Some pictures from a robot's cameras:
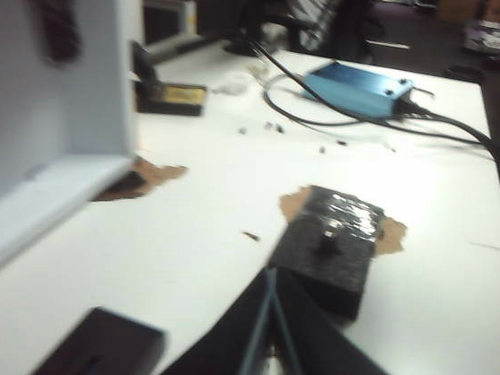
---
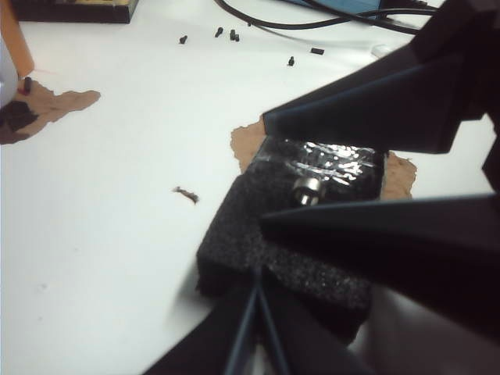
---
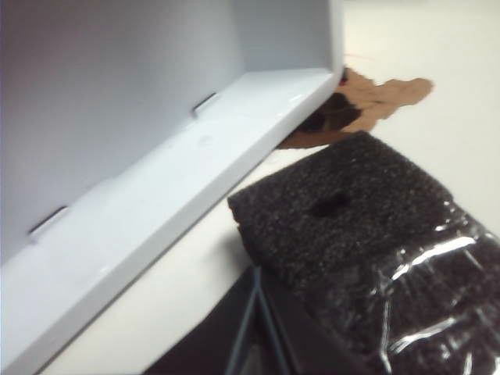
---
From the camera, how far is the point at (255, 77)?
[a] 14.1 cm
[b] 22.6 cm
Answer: [b]
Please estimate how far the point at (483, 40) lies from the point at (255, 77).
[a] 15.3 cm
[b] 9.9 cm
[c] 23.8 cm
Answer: [a]
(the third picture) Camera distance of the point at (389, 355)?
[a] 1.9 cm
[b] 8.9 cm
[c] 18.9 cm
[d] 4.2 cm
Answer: [b]
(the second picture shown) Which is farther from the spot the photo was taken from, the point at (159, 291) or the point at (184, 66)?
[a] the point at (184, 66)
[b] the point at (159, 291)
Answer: [a]
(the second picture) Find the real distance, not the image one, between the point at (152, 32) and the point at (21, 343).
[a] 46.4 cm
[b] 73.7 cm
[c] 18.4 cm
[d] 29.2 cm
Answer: [d]
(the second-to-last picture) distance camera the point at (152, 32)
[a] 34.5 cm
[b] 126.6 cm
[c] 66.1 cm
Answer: [a]
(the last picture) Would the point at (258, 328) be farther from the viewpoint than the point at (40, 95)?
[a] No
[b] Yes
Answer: [a]
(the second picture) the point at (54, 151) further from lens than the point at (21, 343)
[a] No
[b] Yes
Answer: [b]
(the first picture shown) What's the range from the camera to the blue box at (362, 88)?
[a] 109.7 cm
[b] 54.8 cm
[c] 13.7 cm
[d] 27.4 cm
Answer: [b]
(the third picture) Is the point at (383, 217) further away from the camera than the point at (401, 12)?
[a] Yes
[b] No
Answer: [b]
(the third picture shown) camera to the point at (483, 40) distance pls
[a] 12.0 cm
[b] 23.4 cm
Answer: [b]
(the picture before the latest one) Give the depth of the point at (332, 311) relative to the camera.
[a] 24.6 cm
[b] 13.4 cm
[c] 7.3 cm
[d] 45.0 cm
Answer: [b]
